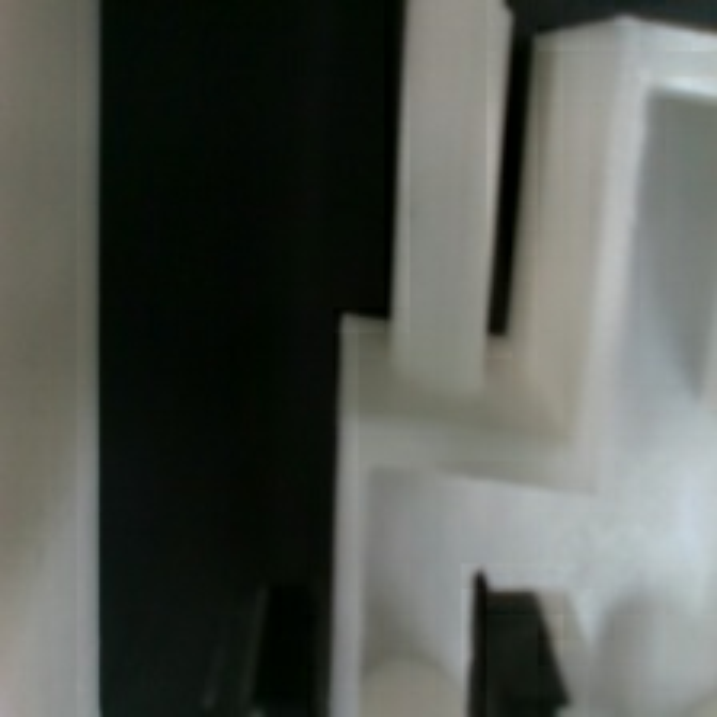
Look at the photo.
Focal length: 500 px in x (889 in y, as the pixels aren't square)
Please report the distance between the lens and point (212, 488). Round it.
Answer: I'd say 9 cm.
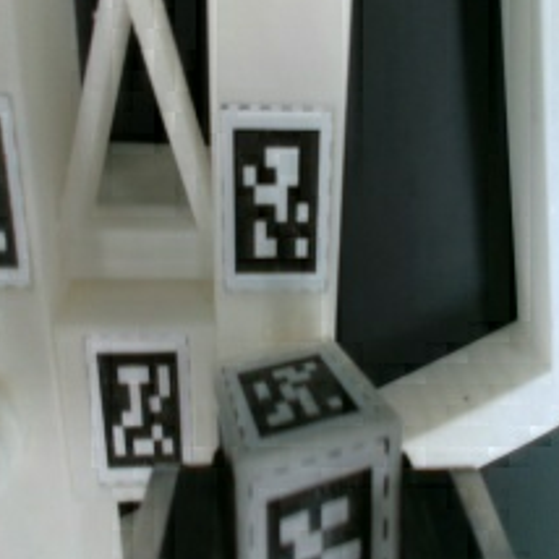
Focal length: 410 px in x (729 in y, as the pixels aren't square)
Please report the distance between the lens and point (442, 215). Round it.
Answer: I'd say 21 cm.
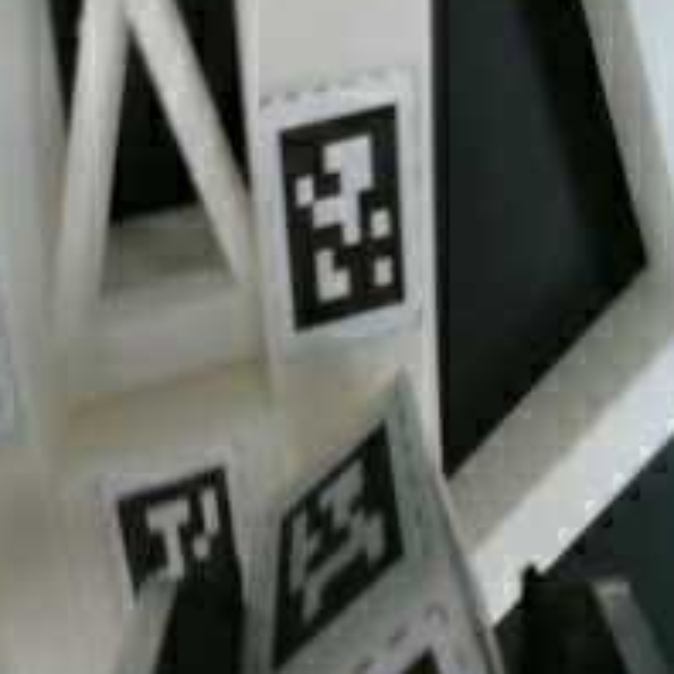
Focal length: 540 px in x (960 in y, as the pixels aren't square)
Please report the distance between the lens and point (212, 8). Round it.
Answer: I'd say 18 cm.
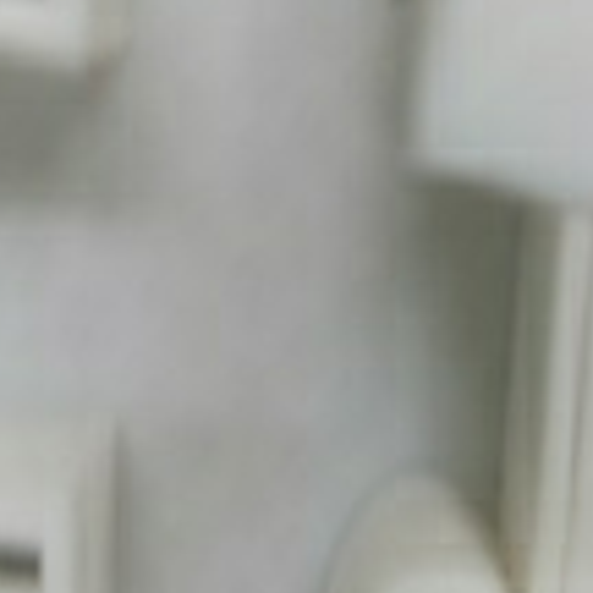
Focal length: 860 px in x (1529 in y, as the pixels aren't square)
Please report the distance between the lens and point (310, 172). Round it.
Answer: I'd say 14 cm.
